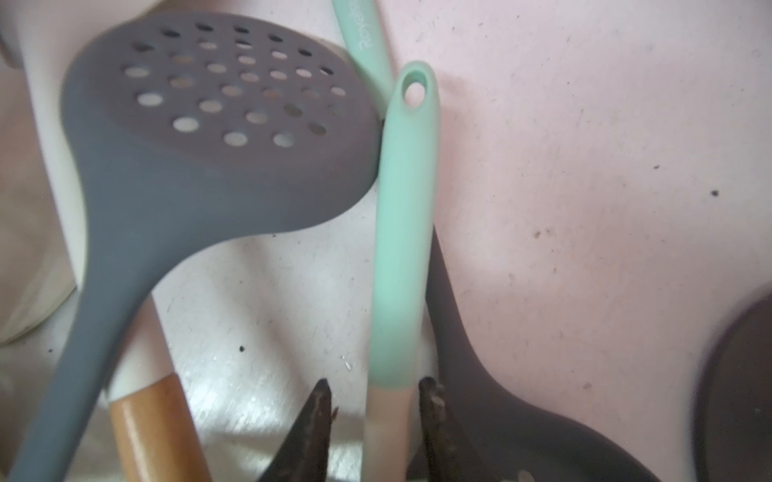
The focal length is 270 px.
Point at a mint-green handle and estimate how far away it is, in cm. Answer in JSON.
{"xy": [411, 129], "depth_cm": 10.5}
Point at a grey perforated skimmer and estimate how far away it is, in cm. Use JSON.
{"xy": [221, 121], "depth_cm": 8.5}
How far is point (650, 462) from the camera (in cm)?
11.5
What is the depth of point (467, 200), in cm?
13.7
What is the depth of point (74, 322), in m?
0.072
